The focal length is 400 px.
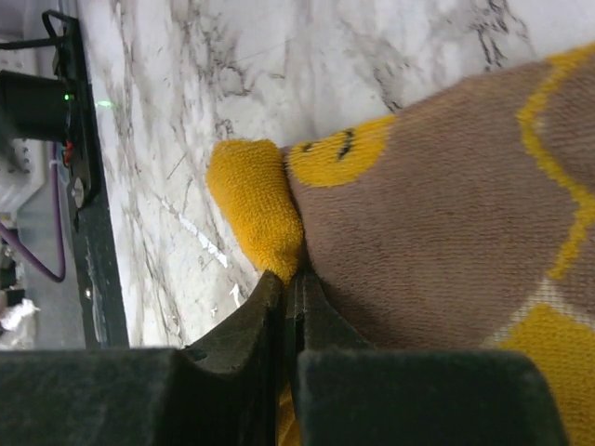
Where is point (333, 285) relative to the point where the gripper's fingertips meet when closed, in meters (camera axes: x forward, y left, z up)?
(-0.018, -0.014, -0.001)

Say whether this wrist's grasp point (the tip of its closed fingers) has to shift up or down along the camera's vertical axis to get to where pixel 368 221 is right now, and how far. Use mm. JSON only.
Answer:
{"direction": "up", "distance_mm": 20}

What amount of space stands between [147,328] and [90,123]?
21.9 centimetres

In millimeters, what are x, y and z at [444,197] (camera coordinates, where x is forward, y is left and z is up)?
(101, -38, 7)

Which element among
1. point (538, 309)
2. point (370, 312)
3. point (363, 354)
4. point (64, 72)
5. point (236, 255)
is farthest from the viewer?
point (64, 72)

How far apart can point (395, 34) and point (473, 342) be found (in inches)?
3.90

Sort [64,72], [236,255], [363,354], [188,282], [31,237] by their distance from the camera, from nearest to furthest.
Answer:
[363,354], [236,255], [188,282], [64,72], [31,237]

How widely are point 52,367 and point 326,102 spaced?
14.1 centimetres

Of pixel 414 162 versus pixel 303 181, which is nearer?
pixel 414 162

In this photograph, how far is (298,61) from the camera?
0.169 m

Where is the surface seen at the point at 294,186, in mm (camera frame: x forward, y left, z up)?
(136, 1, 12)

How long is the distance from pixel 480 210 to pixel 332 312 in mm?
43

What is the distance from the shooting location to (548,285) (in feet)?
0.282

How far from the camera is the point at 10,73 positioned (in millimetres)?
380

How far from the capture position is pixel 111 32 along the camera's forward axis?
0.350m

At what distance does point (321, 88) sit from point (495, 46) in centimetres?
6.8

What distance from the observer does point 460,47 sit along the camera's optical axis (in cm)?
11.6

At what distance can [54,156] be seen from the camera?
50.8 centimetres

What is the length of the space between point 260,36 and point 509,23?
0.116 metres

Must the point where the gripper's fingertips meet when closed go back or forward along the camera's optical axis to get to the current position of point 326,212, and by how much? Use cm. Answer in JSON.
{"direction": "back", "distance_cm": 2.2}

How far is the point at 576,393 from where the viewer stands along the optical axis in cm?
8.2

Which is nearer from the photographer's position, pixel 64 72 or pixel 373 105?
pixel 373 105

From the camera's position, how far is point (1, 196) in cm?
60.3

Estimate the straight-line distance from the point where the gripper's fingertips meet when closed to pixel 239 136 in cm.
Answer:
8.8

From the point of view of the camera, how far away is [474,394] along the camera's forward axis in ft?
0.101

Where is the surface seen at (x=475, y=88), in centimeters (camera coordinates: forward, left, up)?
(9.3, -4.2, 3.2)

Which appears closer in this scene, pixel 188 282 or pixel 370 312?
pixel 370 312
